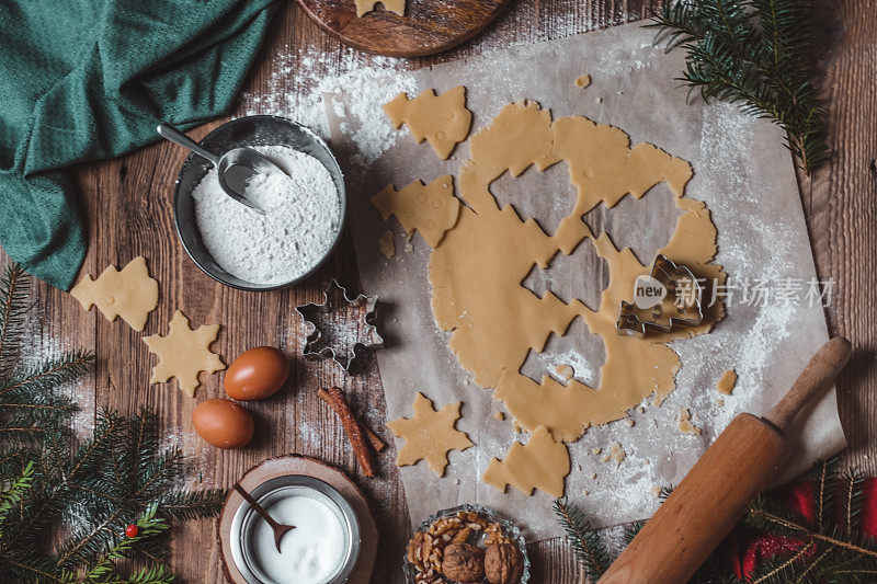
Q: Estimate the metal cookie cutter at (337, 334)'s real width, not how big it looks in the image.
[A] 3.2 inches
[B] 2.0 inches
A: A
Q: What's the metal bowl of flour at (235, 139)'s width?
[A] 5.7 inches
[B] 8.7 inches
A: A
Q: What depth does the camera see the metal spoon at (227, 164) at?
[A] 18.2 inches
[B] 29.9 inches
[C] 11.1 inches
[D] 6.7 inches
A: B
